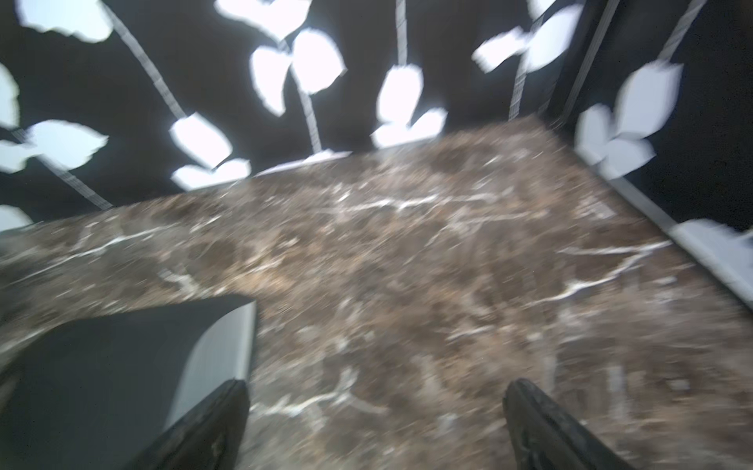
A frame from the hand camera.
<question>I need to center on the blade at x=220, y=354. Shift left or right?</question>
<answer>For the blade at x=220, y=354, it's left.</answer>
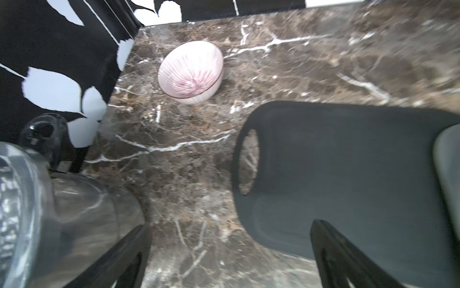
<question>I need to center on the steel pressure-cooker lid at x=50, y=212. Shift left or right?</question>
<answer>For the steel pressure-cooker lid at x=50, y=212, it's left.</answer>
